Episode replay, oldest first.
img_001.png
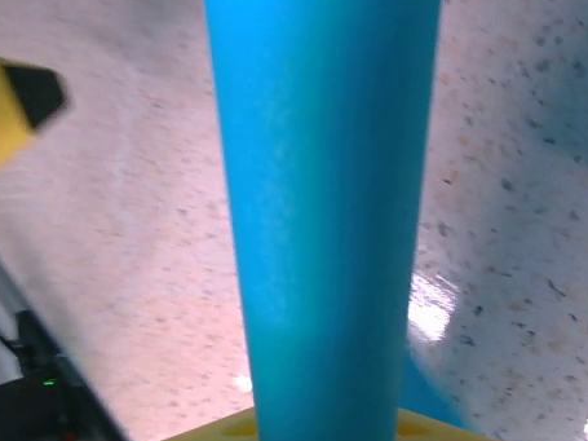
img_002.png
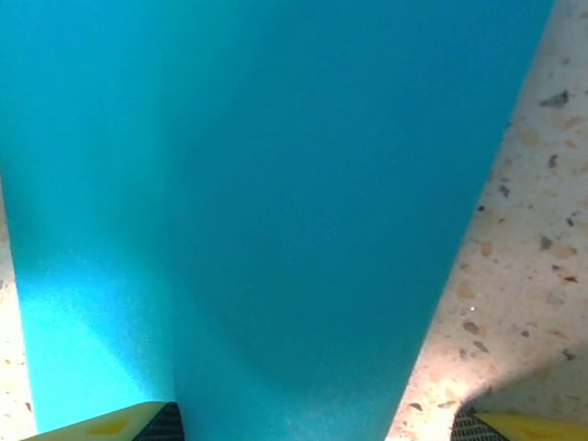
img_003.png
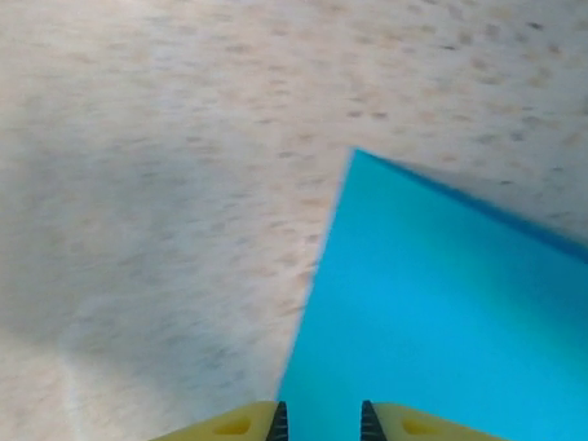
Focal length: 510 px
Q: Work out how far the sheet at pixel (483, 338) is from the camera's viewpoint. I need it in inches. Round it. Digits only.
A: 5
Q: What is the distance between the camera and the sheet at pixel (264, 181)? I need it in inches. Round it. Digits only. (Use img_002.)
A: 3
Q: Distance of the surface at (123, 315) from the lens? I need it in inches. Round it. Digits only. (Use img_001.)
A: 14
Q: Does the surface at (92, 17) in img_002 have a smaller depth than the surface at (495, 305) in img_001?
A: yes
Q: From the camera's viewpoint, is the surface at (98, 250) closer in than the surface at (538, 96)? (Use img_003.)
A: no
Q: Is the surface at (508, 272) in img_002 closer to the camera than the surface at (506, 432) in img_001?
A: yes
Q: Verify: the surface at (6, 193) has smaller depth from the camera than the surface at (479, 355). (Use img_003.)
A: no
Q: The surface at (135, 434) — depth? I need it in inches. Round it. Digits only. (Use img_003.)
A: 10
